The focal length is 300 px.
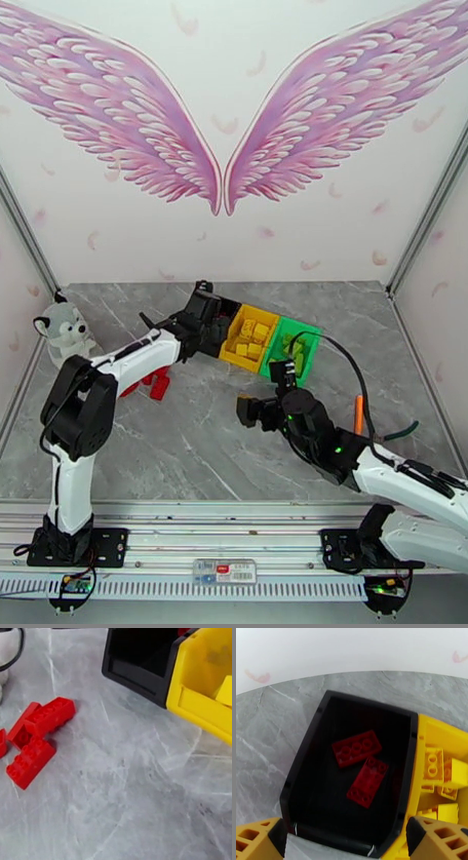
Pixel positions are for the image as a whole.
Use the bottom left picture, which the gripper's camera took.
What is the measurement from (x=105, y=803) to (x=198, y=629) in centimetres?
19.5

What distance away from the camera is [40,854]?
285mm

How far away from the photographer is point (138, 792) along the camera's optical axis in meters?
0.282

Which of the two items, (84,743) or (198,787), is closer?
(198,787)

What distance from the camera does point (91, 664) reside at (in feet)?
1.479

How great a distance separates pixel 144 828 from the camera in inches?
10.12

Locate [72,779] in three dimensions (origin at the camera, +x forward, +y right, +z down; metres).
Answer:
(0.326, -0.049, 0.040)

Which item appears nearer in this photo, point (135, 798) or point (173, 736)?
point (135, 798)

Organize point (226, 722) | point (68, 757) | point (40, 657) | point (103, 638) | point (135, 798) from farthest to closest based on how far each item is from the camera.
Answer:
1. point (40, 657)
2. point (103, 638)
3. point (68, 757)
4. point (135, 798)
5. point (226, 722)

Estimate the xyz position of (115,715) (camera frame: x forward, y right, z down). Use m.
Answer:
(0.358, -0.001, -0.034)

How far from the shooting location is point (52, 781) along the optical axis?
338mm

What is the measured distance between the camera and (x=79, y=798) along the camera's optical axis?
0.307 m

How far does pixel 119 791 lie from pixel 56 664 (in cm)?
29.9

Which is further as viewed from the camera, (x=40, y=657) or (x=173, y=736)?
(x=40, y=657)

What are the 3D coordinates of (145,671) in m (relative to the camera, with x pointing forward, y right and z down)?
(0.315, 0.031, -0.079)

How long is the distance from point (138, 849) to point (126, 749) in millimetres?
112

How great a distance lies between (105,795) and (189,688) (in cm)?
13.5

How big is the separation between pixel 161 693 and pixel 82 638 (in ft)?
0.966

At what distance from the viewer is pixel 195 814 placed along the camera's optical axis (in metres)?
0.245

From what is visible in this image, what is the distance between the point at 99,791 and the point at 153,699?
0.111 metres

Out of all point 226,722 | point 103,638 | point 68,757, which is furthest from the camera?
point 103,638

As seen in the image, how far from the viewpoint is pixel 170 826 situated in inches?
9.77

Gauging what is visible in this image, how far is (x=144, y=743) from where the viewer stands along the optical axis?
1.035 ft
